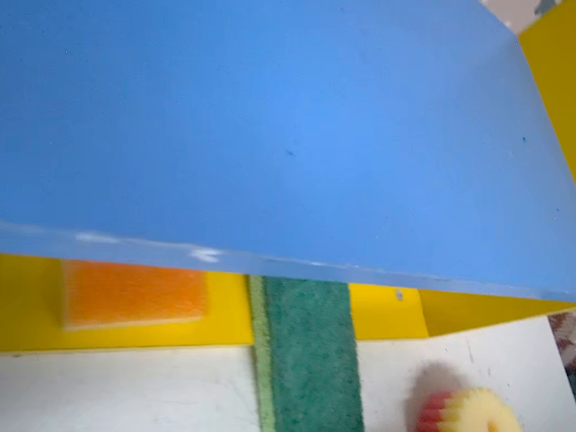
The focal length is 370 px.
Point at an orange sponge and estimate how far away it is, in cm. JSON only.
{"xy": [112, 294], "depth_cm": 17.4}
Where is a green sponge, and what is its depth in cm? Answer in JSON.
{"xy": [306, 362], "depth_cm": 23.4}
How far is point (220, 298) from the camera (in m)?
0.232
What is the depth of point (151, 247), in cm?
7.5
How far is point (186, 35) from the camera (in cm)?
9.5
